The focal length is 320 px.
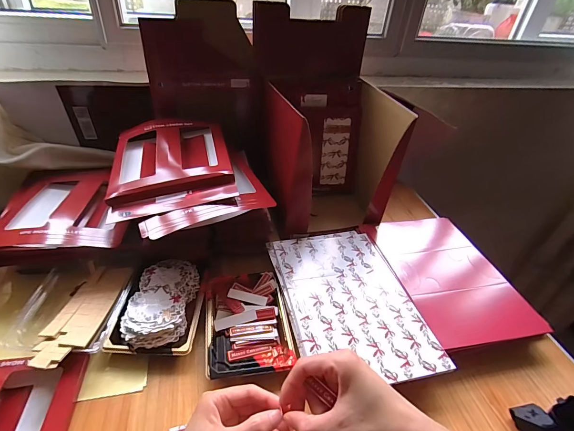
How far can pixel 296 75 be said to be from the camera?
0.67 m

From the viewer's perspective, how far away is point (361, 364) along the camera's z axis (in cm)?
30.1

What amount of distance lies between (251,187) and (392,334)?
30.1 cm

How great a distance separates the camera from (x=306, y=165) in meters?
0.51

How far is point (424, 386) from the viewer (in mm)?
419

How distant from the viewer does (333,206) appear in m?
0.78

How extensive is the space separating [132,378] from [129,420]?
5.0 cm

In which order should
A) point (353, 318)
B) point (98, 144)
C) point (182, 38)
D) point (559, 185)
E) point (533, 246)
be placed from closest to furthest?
point (353, 318) → point (182, 38) → point (98, 144) → point (559, 185) → point (533, 246)

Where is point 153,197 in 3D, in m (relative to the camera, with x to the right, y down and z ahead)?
(-0.205, -0.028, 0.489)

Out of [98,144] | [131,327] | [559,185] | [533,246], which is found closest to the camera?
[131,327]

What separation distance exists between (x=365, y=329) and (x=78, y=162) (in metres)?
0.63

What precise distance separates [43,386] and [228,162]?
0.38 metres

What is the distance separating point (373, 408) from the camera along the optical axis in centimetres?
28.1

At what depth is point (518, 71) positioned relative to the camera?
88.6cm

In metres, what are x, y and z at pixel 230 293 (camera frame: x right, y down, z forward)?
(-0.086, 0.119, 0.492)

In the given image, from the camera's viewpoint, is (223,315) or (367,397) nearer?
(367,397)

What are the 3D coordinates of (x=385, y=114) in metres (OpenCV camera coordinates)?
(0.181, -0.186, 0.605)

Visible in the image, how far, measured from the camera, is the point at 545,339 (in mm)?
490

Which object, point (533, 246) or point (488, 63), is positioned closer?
point (488, 63)

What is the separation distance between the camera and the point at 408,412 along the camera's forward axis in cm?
28.3

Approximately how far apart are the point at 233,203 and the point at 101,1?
0.48 meters

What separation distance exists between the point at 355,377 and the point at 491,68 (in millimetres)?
912

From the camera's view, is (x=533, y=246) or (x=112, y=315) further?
(x=533, y=246)
